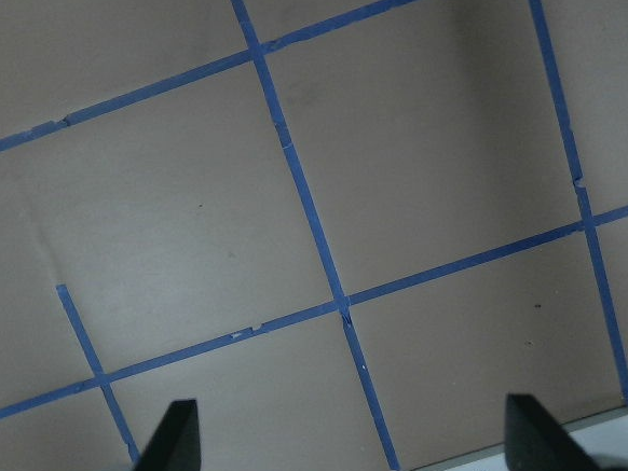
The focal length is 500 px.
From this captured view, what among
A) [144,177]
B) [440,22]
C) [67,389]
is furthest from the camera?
[67,389]

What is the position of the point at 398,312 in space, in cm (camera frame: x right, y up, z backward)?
(8.1, -7.3, -47.9)

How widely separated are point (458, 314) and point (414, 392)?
0.296ft

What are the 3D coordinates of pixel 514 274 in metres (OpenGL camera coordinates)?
(0.187, -0.036, -0.472)

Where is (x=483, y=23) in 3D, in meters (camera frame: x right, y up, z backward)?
(0.144, 0.181, -0.424)

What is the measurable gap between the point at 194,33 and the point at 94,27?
86mm

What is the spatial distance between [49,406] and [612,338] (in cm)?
55.6

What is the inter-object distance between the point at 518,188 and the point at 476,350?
0.528 ft

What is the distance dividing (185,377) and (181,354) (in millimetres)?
25

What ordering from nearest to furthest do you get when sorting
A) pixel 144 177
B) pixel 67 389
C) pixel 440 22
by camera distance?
pixel 440 22 → pixel 144 177 → pixel 67 389

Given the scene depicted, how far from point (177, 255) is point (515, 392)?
13.94 inches

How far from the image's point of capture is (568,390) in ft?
1.633

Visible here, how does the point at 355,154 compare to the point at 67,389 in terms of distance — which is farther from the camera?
the point at 67,389

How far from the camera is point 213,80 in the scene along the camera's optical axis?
0.433 metres

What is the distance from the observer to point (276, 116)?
440 mm

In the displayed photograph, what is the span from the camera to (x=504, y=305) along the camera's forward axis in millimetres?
479

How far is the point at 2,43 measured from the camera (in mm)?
426

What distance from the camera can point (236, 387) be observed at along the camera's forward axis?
495 mm

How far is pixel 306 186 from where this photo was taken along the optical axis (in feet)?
1.488

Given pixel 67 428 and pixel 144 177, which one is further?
pixel 67 428

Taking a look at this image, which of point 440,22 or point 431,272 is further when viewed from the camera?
point 431,272

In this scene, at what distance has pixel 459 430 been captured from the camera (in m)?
0.507

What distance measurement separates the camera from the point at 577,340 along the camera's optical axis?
486mm
